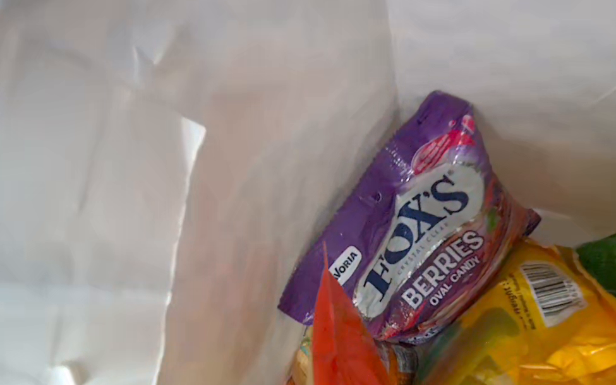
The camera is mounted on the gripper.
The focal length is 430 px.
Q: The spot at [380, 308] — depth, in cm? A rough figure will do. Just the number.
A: 22
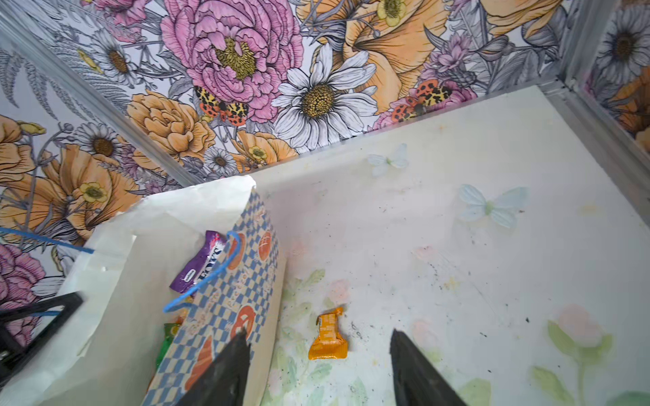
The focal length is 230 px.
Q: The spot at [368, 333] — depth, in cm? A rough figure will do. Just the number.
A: 39
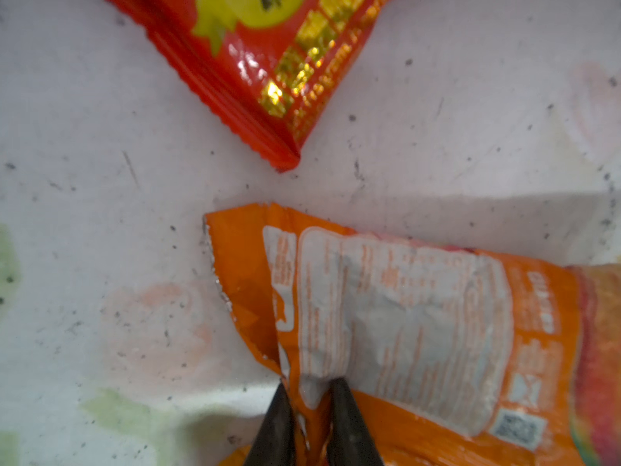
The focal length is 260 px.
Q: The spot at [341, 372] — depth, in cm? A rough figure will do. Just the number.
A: 8
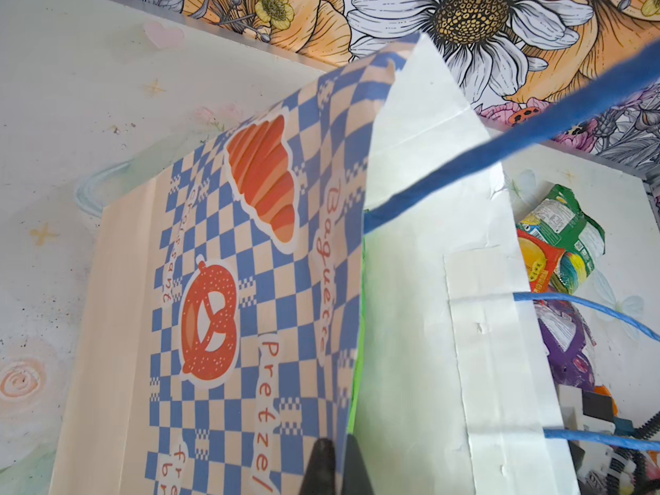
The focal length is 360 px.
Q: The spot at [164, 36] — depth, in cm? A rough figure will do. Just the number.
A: 51
